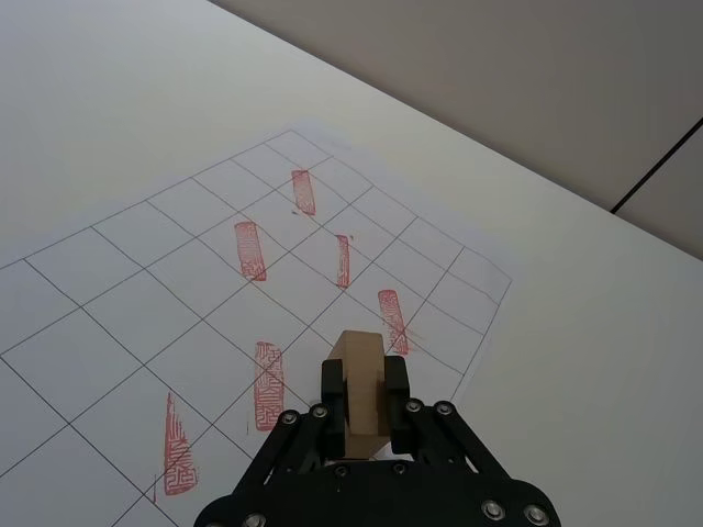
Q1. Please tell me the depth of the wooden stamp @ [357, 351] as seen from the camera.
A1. around 7 in

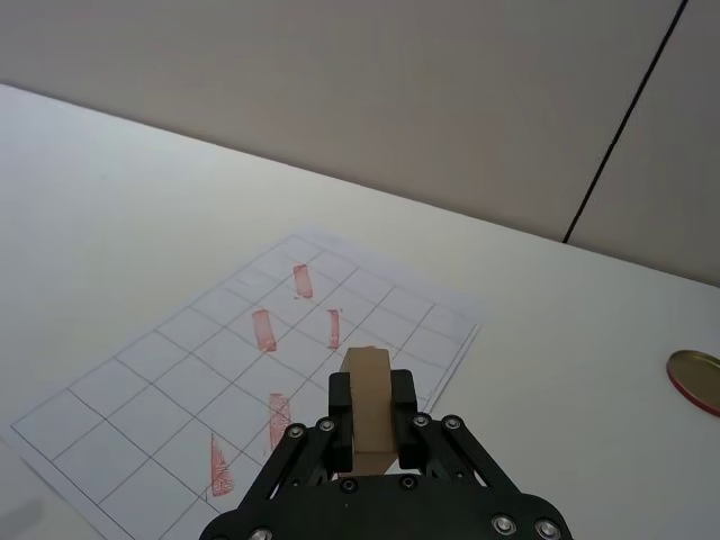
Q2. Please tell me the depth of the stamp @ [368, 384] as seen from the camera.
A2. around 7 in

